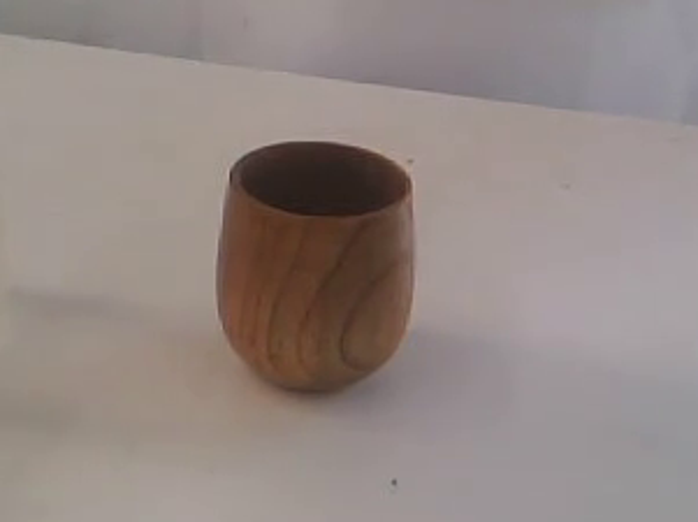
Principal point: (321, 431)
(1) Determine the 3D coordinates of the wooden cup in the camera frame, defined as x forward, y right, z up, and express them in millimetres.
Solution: (408, -5, 37)
